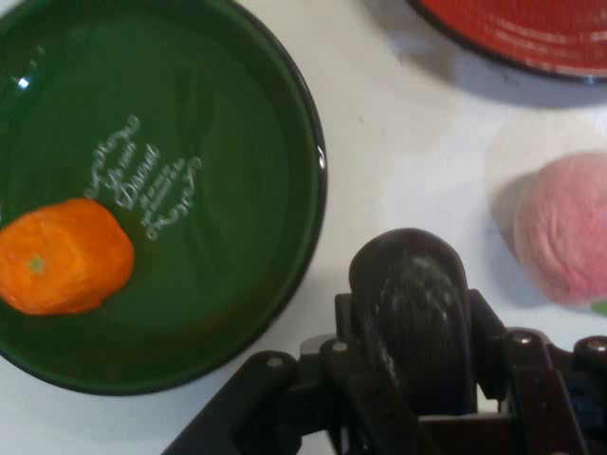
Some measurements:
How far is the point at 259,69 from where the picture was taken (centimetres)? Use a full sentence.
The distance between the lens and the point at 259,69 is 31.2 centimetres.
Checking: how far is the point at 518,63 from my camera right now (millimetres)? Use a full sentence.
The camera sees the point at 518,63 at a depth of 281 millimetres.
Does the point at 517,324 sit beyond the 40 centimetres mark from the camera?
No
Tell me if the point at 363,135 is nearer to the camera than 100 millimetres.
No
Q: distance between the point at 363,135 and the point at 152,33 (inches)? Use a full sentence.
From the point at 363,135 to the point at 152,33 it is 5.2 inches.
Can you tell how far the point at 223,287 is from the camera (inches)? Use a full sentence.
From the lens, the point at 223,287 is about 12.7 inches away.
